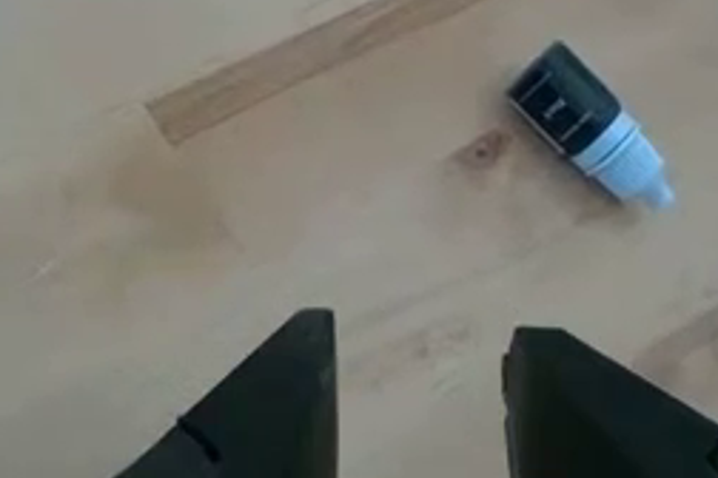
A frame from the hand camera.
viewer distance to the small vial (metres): 0.223
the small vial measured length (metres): 0.049
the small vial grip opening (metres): 0.017
